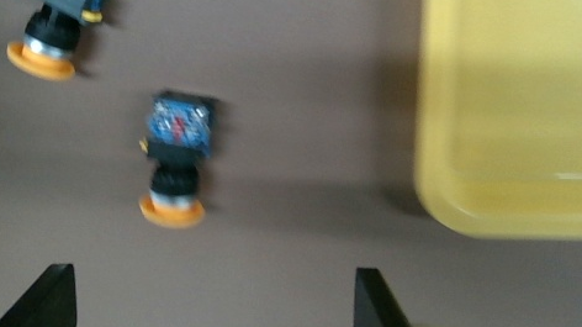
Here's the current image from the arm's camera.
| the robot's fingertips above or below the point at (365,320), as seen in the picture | Above. |
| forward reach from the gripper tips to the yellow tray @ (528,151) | 122 mm. |
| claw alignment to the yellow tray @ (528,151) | Right: 179 mm / up: 17 mm. |
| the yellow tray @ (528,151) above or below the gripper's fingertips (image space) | Above. |
